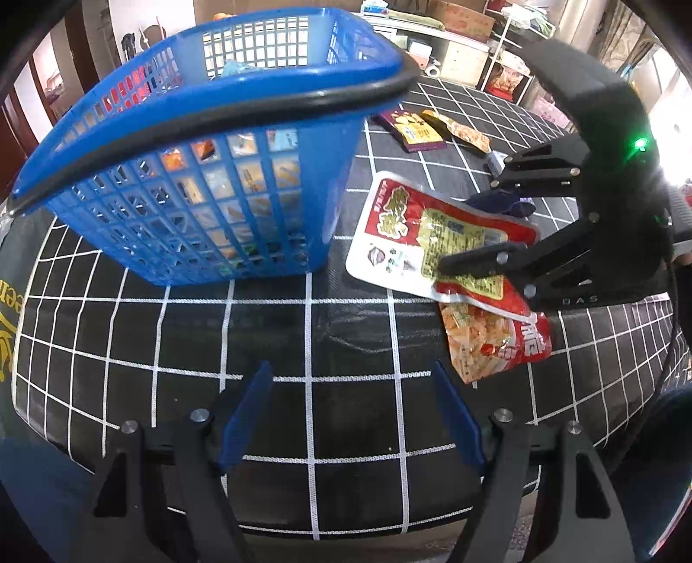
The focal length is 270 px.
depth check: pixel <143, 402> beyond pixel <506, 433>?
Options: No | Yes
Yes
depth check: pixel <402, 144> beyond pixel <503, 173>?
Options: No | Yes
Yes
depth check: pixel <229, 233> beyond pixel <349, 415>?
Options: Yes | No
No
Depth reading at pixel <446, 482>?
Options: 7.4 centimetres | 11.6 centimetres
11.6 centimetres
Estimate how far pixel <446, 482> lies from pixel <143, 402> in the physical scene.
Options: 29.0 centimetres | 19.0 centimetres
19.0 centimetres
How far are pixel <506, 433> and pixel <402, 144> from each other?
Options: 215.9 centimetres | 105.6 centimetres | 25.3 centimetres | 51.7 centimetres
25.3 centimetres
